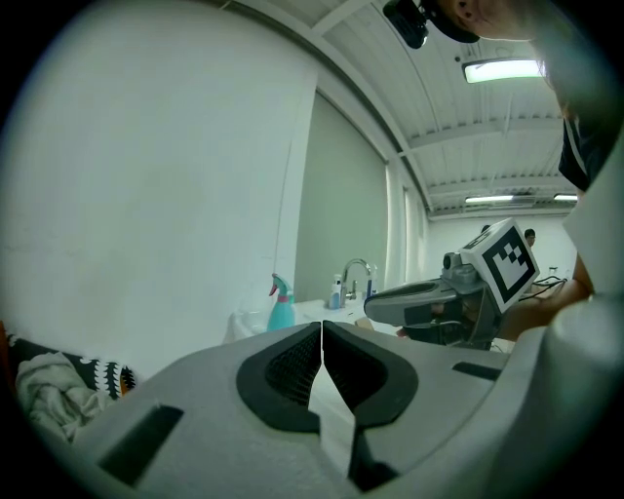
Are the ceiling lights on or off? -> The ceiling lights are on.
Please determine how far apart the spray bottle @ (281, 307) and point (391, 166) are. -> 246.4cm
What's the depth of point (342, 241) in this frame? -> 115.3cm
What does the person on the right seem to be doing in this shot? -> They seem to be operating hand-held grippers near a sink, though the exact task isn't clear.
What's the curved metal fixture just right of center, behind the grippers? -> Faucet
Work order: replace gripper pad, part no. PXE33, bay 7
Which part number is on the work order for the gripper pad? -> Part no. PXE33
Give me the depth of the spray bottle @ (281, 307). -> 37.9cm
